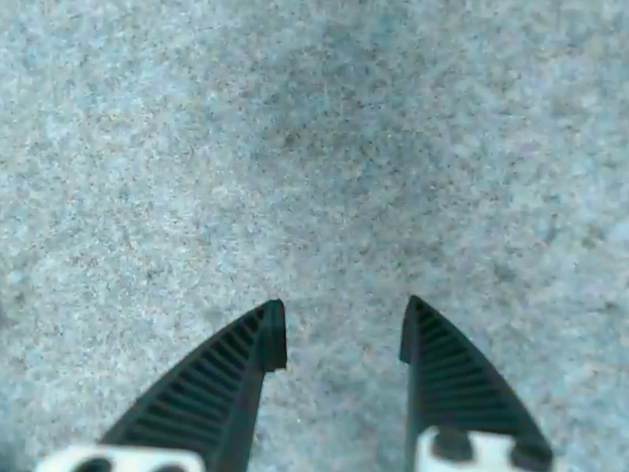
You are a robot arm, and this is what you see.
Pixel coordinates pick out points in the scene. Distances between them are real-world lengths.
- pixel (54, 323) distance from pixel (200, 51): 13cm
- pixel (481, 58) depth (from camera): 17cm
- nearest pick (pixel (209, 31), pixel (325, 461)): pixel (209, 31)
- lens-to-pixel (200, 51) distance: 17cm
